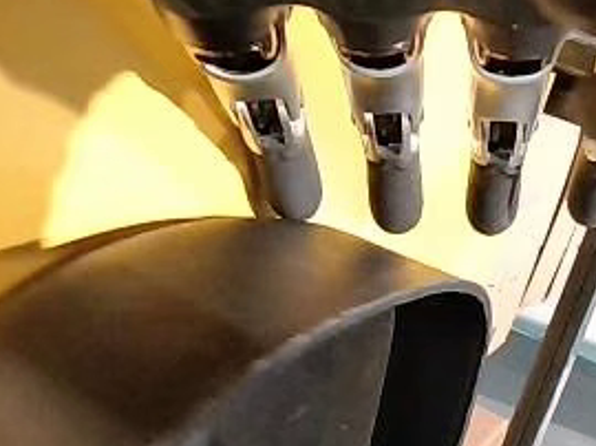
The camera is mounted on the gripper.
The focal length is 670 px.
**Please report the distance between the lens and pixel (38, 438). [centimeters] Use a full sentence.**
The camera sees pixel (38, 438) at a depth of 10.9 centimeters.

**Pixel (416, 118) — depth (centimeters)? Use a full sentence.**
Pixel (416, 118) appears at a camera distance of 16.1 centimeters.

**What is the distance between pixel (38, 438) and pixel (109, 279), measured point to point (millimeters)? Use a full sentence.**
The distance of pixel (38, 438) from pixel (109, 279) is about 30 millimeters.

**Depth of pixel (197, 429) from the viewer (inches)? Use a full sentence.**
Pixel (197, 429) lies at roughly 4.1 inches from the camera.

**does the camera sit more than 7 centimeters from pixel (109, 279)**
Yes.

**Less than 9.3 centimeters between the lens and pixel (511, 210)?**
No.

